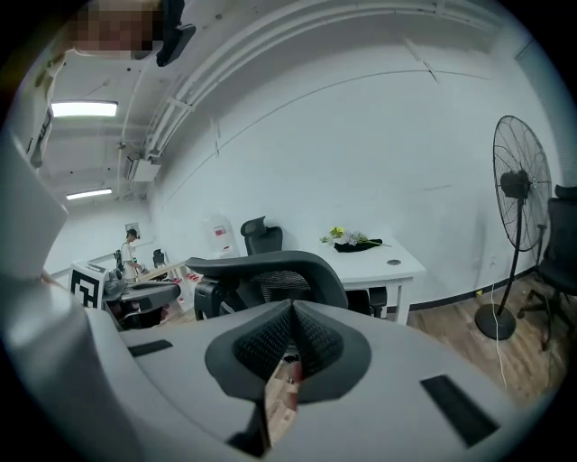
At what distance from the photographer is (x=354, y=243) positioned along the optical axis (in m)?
0.94

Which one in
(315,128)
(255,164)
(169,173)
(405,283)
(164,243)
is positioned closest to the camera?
(405,283)

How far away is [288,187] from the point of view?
4.243ft

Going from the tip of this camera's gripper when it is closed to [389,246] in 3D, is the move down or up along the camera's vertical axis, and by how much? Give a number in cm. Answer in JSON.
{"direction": "down", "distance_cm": 5.2}

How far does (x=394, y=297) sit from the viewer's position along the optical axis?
1032mm

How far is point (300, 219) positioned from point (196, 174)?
6.497ft

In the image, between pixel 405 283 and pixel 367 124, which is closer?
pixel 405 283

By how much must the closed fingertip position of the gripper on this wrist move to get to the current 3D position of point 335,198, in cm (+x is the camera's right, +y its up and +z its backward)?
(41.4, 33.9, -101.5)

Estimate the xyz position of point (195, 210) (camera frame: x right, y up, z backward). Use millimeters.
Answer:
(-1618, 358, -2089)

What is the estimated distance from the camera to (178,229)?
2.55 metres

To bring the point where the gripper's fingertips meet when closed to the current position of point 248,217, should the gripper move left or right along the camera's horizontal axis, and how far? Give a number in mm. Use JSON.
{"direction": "left", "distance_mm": 469}

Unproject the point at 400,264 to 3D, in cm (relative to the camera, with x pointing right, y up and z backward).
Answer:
(54.5, -16.3, -54.5)

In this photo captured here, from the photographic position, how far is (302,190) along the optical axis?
1.24m

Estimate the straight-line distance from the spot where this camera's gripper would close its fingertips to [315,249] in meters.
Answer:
1.13

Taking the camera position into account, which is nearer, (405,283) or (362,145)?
(405,283)

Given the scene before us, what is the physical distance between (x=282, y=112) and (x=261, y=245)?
57.20 inches

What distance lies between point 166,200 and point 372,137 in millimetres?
4160

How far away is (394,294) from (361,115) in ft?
5.42

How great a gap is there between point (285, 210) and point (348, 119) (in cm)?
103.3

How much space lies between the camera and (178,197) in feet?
7.66

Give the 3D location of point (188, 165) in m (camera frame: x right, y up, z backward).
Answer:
(-1.816, 1.199, -2.026)

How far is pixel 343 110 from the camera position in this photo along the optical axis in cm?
93.6

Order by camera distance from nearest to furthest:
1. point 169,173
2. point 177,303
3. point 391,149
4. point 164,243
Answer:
point 391,149
point 177,303
point 169,173
point 164,243

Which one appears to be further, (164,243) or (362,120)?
(164,243)

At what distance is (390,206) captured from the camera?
0.94m

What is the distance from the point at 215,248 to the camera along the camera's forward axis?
5.431ft

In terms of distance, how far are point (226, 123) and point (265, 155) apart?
0.95m
